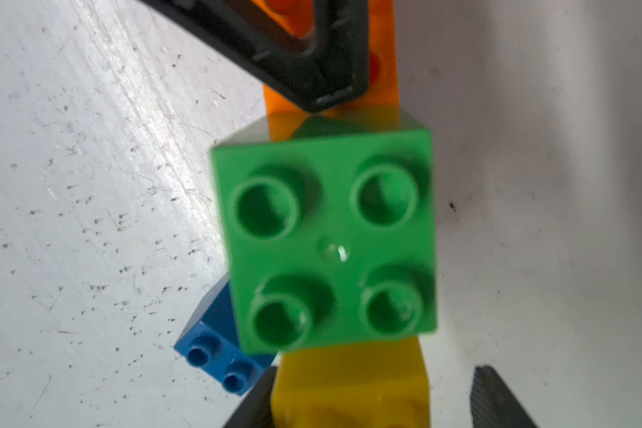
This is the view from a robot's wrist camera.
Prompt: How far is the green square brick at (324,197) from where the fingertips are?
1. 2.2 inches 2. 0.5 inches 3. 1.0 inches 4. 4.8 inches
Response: 1

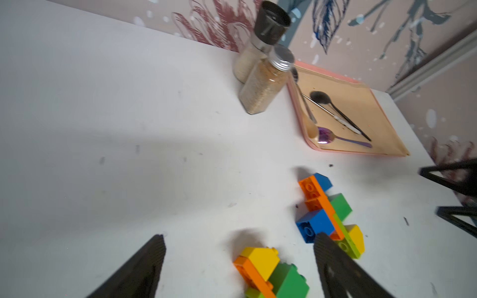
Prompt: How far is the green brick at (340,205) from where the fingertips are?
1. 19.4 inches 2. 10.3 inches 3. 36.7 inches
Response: 2

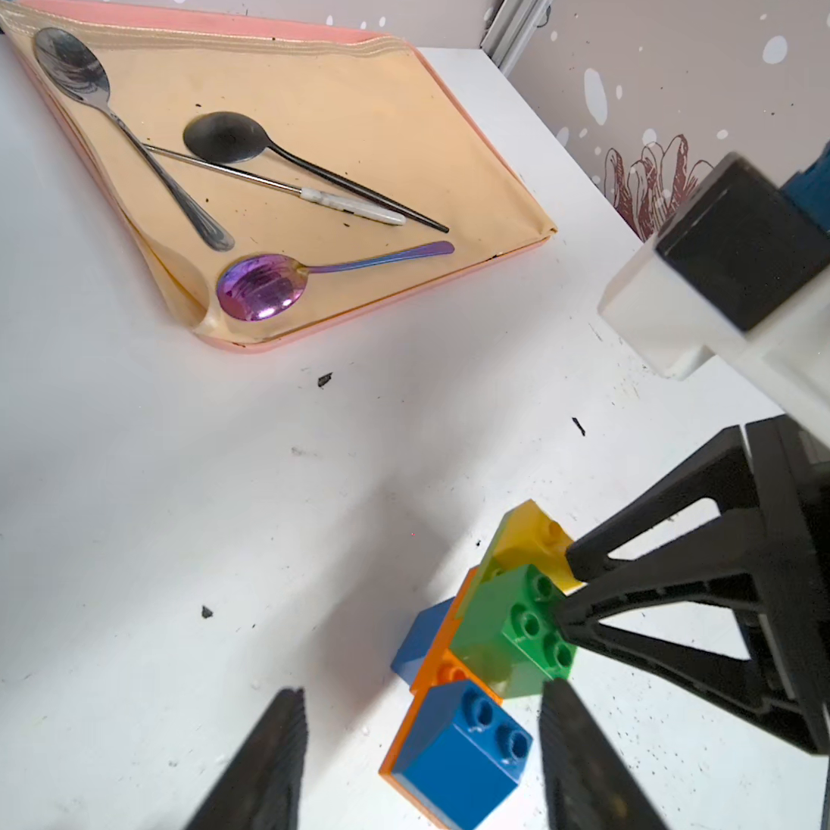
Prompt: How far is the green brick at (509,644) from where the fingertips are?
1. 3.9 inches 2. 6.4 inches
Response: 1

